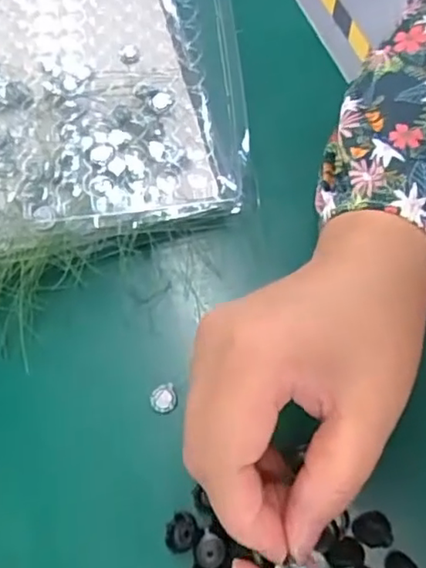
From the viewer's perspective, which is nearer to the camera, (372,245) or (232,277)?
(372,245)

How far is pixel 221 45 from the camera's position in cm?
35.0

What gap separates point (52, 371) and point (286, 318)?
0.16 meters

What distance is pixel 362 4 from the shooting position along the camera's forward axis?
1383mm

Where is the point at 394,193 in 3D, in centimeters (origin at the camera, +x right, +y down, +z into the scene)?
(7.7, -3.9, 25.1)

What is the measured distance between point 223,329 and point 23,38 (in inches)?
9.87

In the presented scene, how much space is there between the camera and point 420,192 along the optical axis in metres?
0.25

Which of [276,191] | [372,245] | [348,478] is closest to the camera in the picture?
[348,478]

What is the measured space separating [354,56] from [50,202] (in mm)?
1199

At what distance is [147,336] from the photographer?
32.6 cm

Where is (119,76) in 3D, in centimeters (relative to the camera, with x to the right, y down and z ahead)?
(-5.5, -12.3, 35.0)

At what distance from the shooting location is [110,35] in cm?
35.9

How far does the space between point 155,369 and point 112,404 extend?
2.6 centimetres

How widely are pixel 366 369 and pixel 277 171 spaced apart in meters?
0.18

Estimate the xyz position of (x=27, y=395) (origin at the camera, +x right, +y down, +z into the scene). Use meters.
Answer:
(-0.091, 0.053, 0.317)

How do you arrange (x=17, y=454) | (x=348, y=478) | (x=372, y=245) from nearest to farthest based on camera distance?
(x=348, y=478)
(x=372, y=245)
(x=17, y=454)

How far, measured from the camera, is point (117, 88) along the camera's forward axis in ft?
1.14

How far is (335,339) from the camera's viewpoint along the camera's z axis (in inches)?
7.99

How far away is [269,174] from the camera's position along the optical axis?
36.2cm

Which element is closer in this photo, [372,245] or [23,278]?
[372,245]

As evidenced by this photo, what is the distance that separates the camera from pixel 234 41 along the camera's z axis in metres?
0.35

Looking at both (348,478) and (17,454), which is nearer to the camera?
(348,478)

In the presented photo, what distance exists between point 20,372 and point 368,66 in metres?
0.24
